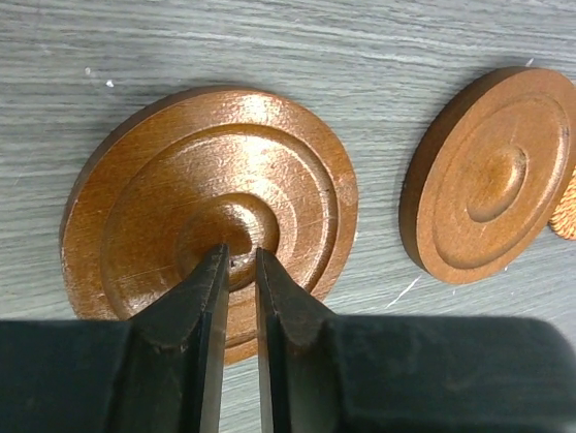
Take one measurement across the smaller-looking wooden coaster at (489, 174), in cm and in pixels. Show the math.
Physical size ≈ 10.3 cm
Opposite edges: (431, 273), (549, 70)
Size in pixels = √((549 − 431)² + (273 − 70)²) = 235 px
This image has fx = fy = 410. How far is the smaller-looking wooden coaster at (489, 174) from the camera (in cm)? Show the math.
Depth = focal length × physical size / size in pixels = 410 × 10.3 / 235 = 18.0 cm
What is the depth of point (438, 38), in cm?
15.8
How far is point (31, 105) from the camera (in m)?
0.111
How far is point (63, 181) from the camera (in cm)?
12.2
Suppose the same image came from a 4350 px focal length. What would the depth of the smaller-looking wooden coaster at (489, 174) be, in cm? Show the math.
Depth = focal length × physical size / size in pixels = 4350 × 10.3 / 235 = 190.7 cm
